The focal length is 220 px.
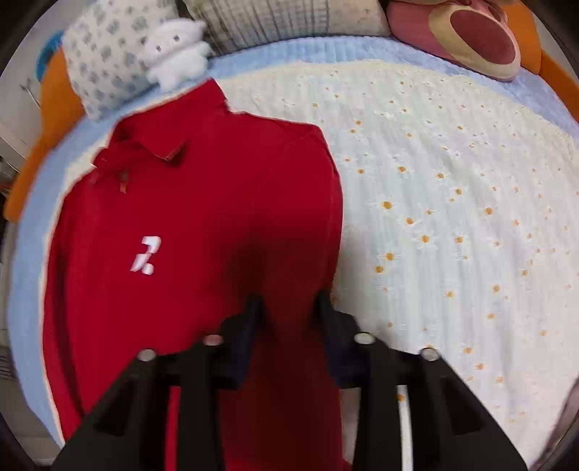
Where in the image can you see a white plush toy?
(177,50)

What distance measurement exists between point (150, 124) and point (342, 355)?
26.9 cm

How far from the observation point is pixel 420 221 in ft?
0.408

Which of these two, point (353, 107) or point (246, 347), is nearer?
point (246, 347)

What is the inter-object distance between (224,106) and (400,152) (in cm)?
19.0

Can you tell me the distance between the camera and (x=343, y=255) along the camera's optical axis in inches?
5.05

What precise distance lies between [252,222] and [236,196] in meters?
0.025

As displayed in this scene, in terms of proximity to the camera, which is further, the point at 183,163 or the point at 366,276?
the point at 183,163

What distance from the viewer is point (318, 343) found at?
0.332 feet

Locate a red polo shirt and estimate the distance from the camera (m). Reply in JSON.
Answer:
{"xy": [216, 217], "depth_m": 0.144}

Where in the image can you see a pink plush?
[470, 36]

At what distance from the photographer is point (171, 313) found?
5.01 inches

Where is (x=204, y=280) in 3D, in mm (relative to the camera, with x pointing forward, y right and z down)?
(131, -53, 24)

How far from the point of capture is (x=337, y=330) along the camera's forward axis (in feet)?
0.277

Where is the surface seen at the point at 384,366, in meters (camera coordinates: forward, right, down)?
(0.062, 0.032, 0.042)

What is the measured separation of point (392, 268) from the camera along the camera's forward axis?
0.119 m

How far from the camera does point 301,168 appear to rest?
0.480 ft

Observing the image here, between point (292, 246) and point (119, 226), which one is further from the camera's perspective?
point (119, 226)

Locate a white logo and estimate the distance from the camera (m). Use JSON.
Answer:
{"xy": [144, 255], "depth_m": 0.149}

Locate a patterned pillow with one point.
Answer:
[105, 54]

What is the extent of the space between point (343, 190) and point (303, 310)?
8.3 cm

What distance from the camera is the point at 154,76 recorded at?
0.901ft
